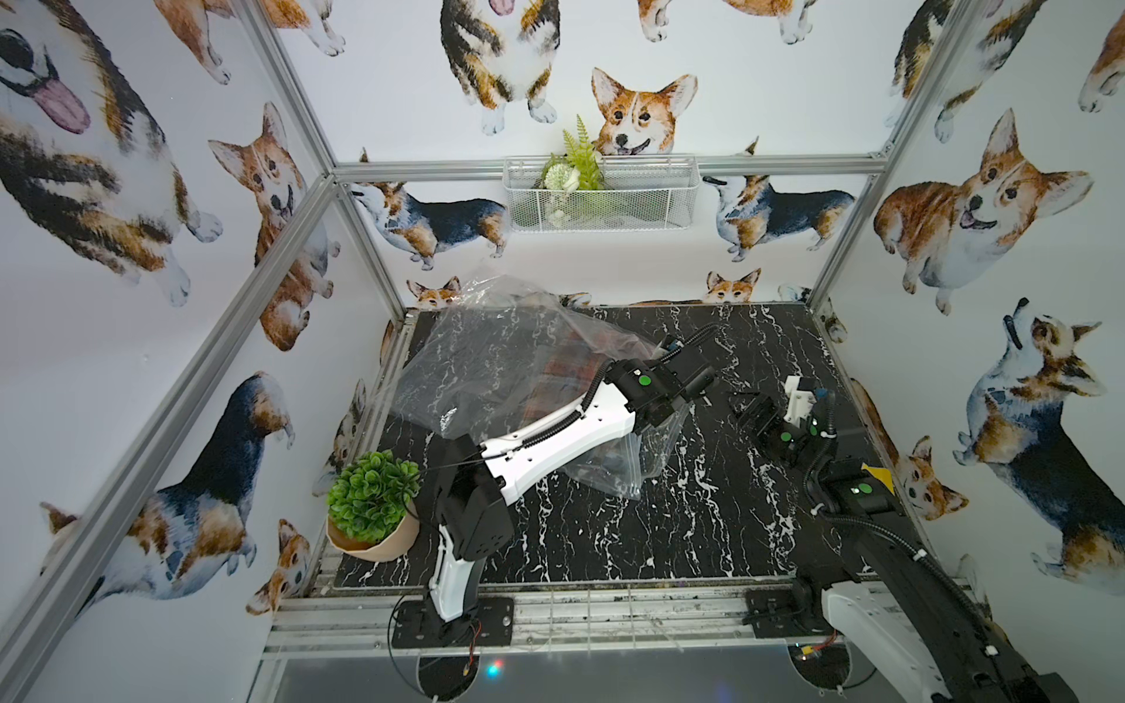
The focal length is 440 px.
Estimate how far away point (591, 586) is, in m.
0.80
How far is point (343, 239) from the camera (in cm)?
101.2
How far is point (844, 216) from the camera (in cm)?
106.9
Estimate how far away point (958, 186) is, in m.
0.81
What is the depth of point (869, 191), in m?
1.00
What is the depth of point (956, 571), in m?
0.82
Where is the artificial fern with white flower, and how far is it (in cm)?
(569, 181), 82.8 cm
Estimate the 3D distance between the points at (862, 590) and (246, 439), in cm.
97.3
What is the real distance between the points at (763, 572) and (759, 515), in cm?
10.6
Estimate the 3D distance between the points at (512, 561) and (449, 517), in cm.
38.2
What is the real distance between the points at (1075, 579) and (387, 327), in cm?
143.9
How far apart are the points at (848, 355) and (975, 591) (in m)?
0.56
